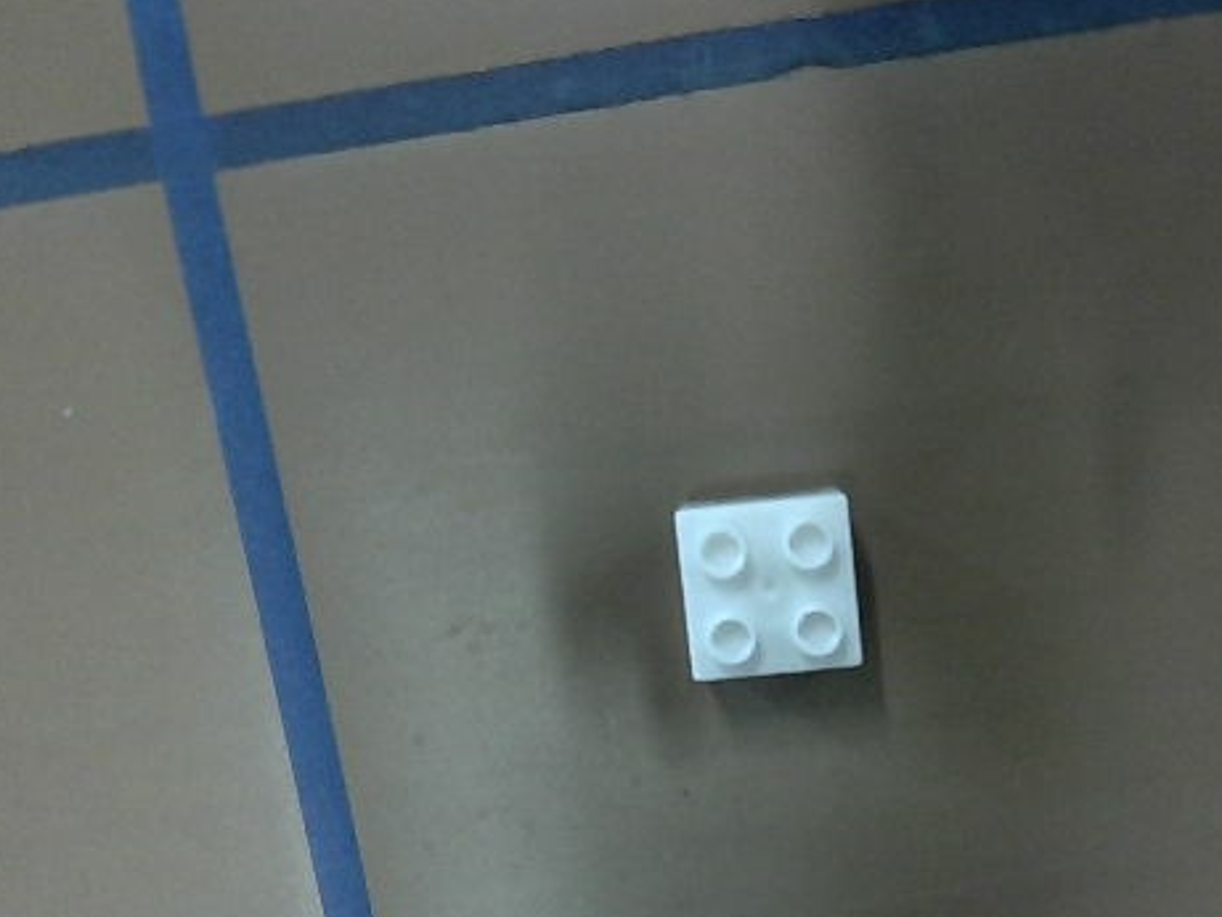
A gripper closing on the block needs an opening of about 31 millimetres.
